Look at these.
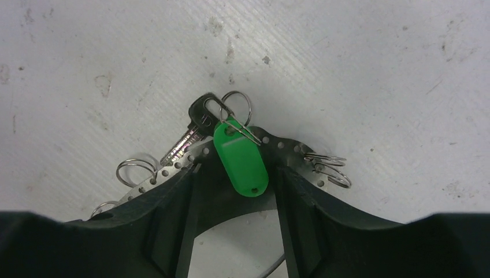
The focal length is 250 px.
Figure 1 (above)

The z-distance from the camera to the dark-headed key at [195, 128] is 6 inches.
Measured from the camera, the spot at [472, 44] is 5 inches away.
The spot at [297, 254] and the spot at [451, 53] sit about 5 inches from each other.
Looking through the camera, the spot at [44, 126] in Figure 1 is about 6 inches away.
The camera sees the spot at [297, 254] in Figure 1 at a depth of 4 inches.
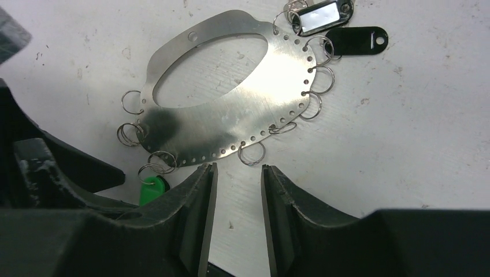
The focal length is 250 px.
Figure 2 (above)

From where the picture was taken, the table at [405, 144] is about 7 inches away.
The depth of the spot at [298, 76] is 8 inches.
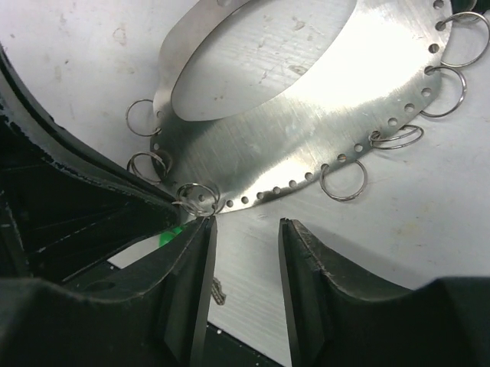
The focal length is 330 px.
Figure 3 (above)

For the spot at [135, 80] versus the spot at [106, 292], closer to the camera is the spot at [106, 292].
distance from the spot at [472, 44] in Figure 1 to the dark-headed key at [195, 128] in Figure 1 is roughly 6 inches
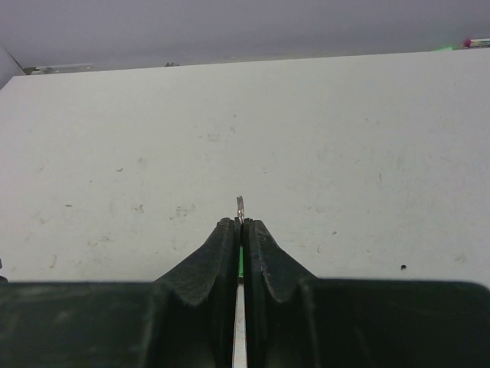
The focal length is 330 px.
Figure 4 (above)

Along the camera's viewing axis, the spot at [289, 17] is 24 inches out.
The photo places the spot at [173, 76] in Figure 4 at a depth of 27 inches.
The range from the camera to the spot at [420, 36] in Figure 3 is 6 inches.
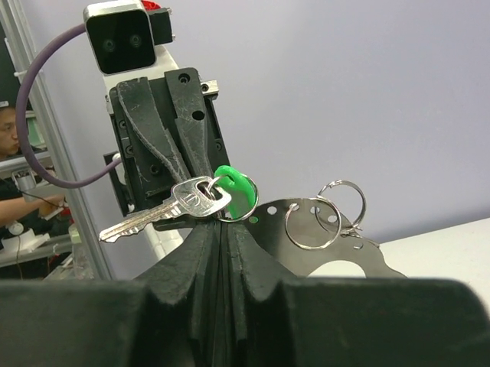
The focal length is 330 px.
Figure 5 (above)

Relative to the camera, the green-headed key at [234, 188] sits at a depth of 6 inches.
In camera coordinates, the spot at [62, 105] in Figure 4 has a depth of 27 inches.
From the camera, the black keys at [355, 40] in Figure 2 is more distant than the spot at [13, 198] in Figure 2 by 3 inches.
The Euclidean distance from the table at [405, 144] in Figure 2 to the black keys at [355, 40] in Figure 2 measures 4 inches.
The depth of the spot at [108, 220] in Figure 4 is 19 inches.
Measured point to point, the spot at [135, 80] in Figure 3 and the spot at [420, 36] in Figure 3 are 6 inches apart.
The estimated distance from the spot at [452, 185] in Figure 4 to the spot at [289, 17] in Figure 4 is 16 inches.
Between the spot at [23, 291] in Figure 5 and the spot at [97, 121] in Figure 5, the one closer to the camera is the spot at [23, 291] in Figure 5.
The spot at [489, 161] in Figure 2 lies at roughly 7 inches from the camera.
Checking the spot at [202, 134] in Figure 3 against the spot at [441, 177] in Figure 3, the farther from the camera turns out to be the spot at [202, 134] in Figure 3.
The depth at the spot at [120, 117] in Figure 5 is 9 inches.
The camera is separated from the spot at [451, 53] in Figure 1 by 5 inches.
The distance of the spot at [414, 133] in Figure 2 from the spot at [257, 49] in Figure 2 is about 6 inches.
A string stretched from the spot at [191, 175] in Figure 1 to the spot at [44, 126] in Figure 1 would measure 4 inches.
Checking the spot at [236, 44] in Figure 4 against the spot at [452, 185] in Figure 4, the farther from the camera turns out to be the spot at [236, 44] in Figure 4.
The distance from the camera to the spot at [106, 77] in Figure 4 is 29 inches.
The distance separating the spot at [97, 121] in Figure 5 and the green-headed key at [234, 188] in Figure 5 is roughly 25 inches.
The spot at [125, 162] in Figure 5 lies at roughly 9 inches from the camera.
